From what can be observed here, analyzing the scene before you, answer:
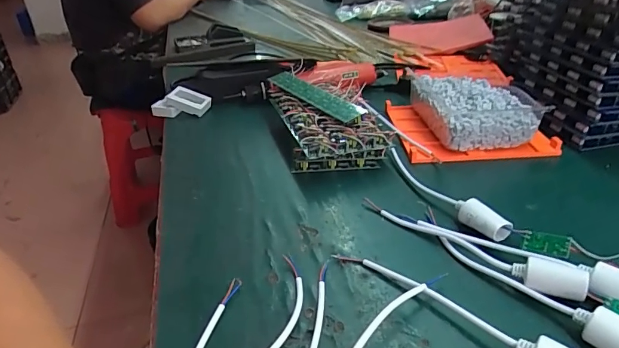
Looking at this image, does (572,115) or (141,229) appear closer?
(572,115)

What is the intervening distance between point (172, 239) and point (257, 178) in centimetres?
13.0

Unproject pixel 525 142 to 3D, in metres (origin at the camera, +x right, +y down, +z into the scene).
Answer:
(0.271, -0.040, 0.522)

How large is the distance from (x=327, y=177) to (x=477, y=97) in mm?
230

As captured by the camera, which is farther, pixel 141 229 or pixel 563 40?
pixel 141 229

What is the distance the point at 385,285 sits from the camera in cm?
35.9

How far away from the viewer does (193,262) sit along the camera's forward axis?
39.1cm

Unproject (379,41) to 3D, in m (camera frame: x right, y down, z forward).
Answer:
(0.165, -0.312, 0.981)

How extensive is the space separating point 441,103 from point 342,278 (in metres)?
0.298

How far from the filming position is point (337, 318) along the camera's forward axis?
32.7 cm

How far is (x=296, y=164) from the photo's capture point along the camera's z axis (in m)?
0.510

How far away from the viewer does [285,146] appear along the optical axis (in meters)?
0.557

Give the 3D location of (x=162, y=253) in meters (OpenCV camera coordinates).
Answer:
(-0.141, 0.077, 0.400)

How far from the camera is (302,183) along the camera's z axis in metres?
0.501

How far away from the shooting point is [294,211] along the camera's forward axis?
17.43 inches

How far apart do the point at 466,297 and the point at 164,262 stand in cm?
27.1

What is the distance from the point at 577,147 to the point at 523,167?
9.1 centimetres

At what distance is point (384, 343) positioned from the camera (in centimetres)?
31.1

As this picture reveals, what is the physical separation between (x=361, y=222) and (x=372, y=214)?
0.059ft

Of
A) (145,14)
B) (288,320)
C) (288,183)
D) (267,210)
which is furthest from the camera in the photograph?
(145,14)

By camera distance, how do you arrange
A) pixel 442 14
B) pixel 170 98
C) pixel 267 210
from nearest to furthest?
pixel 267 210, pixel 170 98, pixel 442 14

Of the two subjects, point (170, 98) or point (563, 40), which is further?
point (170, 98)

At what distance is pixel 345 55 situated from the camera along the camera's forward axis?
89.2 centimetres
